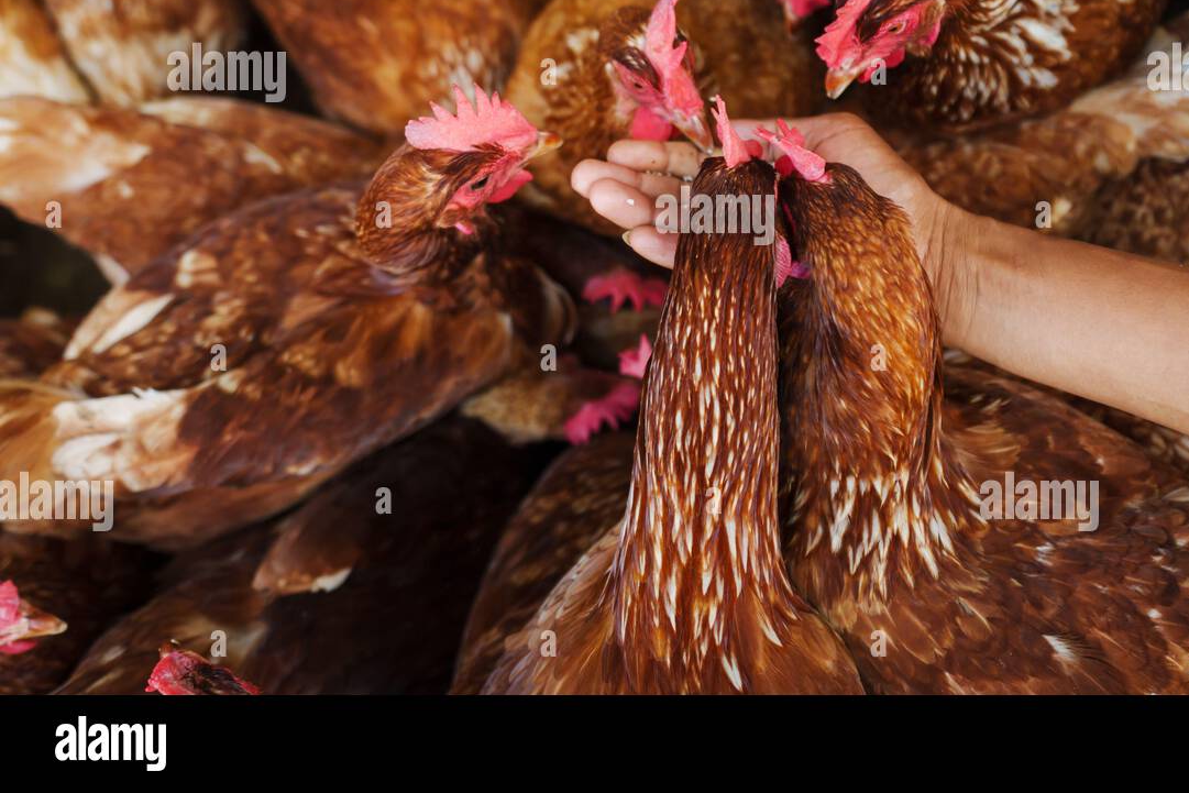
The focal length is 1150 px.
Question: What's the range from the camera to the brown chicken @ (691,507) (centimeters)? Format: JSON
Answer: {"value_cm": 43.5}

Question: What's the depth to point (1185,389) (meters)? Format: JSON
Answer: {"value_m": 0.471}

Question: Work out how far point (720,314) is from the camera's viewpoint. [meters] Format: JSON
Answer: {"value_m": 0.427}

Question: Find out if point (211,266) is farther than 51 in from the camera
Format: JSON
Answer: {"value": false}

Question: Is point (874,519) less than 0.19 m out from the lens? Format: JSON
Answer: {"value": false}

